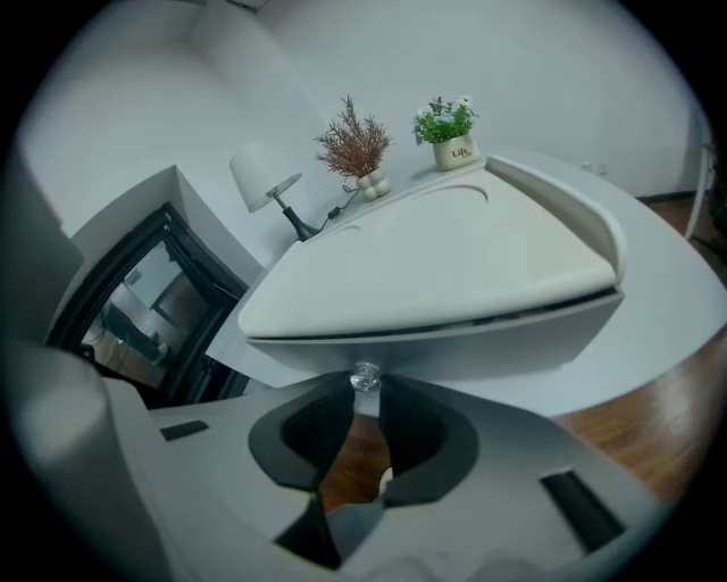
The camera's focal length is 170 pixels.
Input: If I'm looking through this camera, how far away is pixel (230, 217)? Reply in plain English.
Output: The estimated depth of pixel (230, 217) from the camera is 57.6 cm.
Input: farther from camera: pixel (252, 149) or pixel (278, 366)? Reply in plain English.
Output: Of pixel (252, 149) and pixel (278, 366), the one sitting further away is pixel (252, 149).
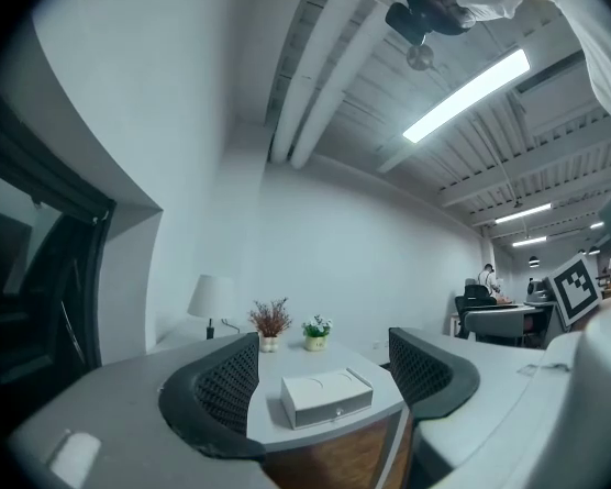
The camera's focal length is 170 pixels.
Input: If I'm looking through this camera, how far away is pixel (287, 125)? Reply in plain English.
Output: The estimated depth of pixel (287, 125) from the camera is 120.2 cm.
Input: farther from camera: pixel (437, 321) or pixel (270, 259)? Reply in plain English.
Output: Of pixel (437, 321) and pixel (270, 259), the one sitting further away is pixel (437, 321).
